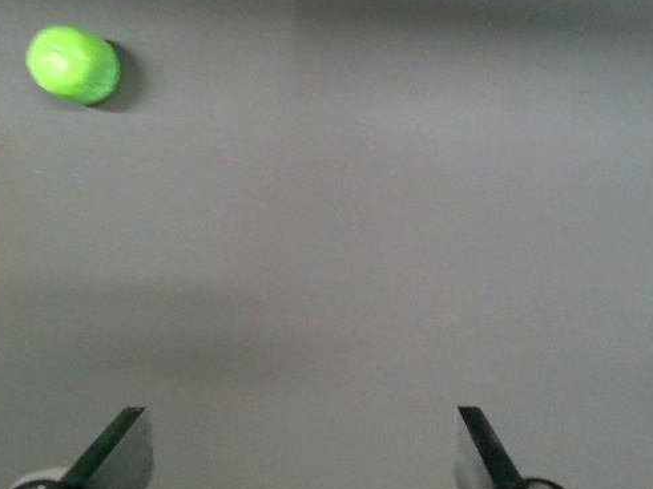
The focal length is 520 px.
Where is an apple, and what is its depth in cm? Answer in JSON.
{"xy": [72, 64], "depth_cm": 48.9}
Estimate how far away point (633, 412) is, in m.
0.598
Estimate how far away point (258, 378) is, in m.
0.601
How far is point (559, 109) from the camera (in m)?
0.548
